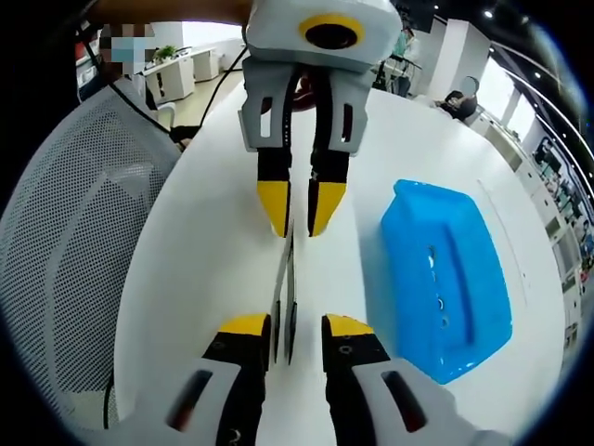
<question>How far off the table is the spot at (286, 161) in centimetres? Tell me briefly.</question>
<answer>Its height is 7.3 centimeters.</answer>
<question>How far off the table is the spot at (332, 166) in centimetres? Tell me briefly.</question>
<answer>It's 7.1 centimeters up.</answer>
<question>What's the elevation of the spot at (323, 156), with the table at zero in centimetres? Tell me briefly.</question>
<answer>It's 7.6 centimeters up.</answer>
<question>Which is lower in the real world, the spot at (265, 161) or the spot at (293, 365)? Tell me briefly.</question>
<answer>The spot at (293, 365) is lower.</answer>
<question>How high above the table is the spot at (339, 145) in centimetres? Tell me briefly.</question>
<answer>Its height is 8.3 centimeters.</answer>
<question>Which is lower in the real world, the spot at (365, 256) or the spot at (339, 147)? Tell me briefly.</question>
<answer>The spot at (365, 256) is lower.</answer>
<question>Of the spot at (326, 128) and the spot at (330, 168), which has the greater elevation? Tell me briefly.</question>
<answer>It's the spot at (326, 128).</answer>
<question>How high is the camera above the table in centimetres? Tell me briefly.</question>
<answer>The camera is at 15.1 centimeters.</answer>
